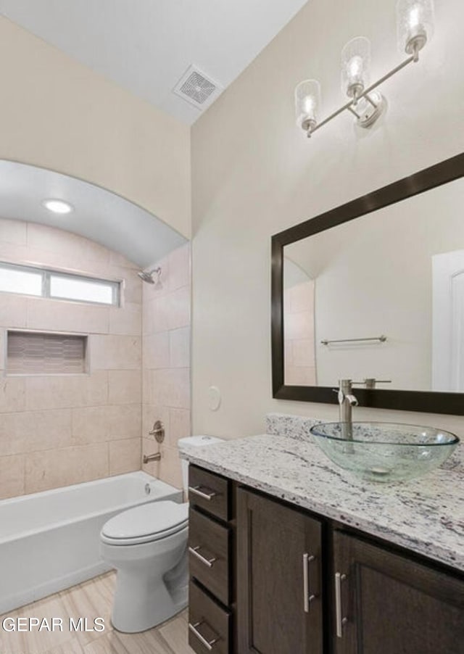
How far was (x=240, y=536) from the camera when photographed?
3.83 ft

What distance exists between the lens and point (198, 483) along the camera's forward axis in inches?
53.9

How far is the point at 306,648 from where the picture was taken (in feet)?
3.07

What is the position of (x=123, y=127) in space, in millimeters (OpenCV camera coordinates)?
(-704, -1297, 2262)

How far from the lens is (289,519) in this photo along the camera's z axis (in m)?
0.99

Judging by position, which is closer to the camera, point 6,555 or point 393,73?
point 393,73

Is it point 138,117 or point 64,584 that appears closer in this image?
point 64,584

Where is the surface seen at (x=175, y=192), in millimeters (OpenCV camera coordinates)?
(-405, -970, 2512)

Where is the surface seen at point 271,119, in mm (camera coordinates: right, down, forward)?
(219, -1147, 1931)

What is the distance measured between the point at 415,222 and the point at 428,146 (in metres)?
0.27

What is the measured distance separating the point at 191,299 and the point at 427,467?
1865mm

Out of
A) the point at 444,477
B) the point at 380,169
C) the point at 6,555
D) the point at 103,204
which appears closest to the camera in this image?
the point at 444,477

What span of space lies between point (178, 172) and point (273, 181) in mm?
954

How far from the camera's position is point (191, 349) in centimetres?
248

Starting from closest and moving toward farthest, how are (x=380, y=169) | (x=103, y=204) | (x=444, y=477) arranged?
(x=444, y=477) → (x=380, y=169) → (x=103, y=204)

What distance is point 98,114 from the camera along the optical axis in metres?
2.15

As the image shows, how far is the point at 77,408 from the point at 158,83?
93.8 inches

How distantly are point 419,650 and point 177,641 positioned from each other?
1.36m

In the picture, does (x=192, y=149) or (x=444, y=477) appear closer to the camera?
(x=444, y=477)

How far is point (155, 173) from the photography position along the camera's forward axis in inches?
94.5

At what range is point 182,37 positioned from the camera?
191 cm

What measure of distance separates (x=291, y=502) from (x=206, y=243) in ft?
5.89

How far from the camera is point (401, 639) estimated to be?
0.74 meters
